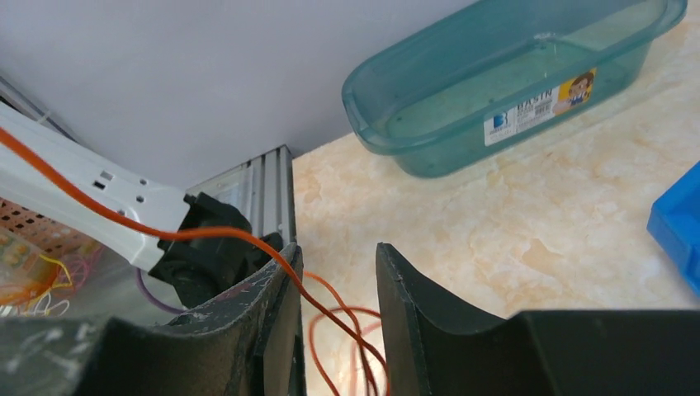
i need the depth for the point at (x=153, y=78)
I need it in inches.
20.8 inches

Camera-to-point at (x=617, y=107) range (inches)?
15.7 inches

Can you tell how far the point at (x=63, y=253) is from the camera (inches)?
24.9 inches

